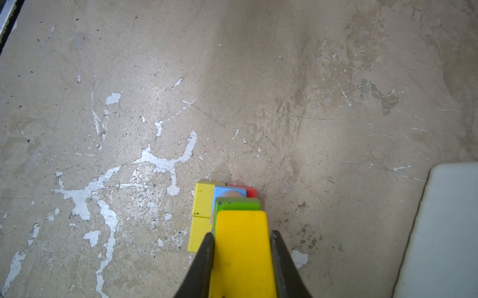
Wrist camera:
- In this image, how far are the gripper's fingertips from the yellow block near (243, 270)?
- 1.6 cm
